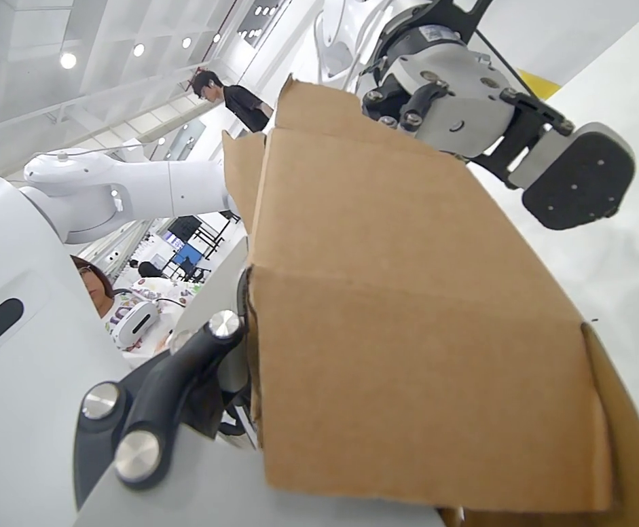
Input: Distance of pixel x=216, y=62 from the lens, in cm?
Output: Its depth is about 621.3 centimeters.
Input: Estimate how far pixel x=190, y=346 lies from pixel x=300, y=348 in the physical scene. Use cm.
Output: That's roughly 3.0 centimeters.
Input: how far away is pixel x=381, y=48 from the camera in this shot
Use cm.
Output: It's roughly 22.2 centimeters from the lens.
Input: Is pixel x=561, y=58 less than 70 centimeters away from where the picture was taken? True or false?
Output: False.
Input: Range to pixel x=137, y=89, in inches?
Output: 218.4 inches from the camera.
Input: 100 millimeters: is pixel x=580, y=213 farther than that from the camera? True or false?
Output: True.
